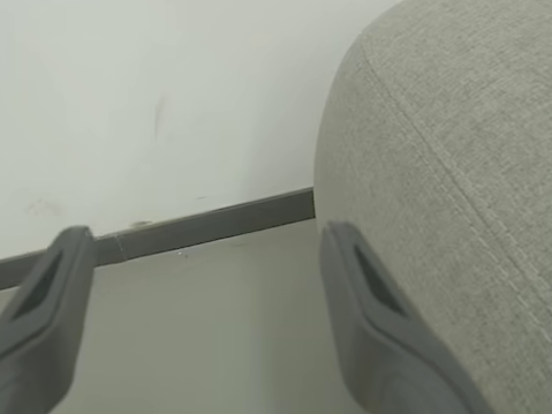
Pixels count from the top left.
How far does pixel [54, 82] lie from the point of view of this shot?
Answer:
607 mm
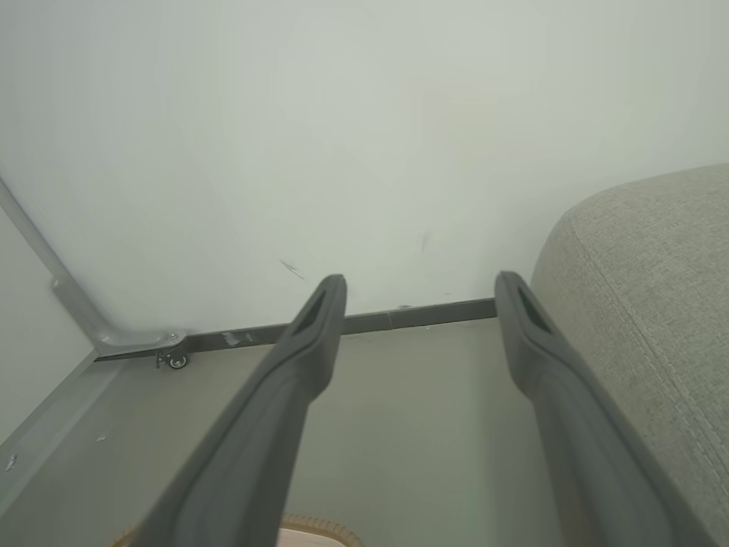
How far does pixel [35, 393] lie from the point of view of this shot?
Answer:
732 mm
